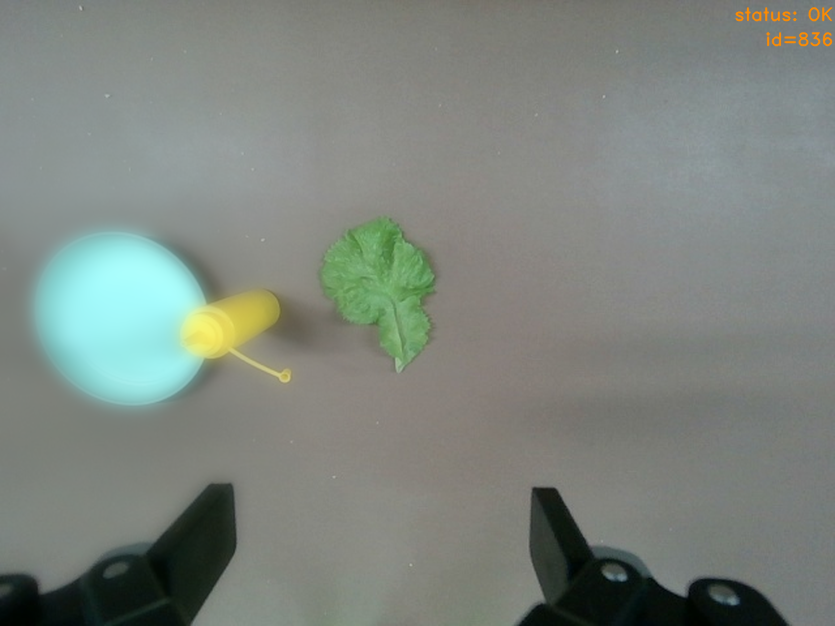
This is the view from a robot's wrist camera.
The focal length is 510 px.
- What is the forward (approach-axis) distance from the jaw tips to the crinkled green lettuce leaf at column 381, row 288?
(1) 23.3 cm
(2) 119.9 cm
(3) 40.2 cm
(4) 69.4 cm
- (3)
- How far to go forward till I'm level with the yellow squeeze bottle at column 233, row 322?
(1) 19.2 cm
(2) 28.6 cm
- (2)
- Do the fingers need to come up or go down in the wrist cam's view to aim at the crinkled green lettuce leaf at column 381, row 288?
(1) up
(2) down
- (1)
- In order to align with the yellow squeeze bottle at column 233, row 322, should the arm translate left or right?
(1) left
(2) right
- (1)
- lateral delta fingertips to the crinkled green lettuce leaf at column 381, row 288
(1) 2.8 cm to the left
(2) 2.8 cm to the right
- (1)
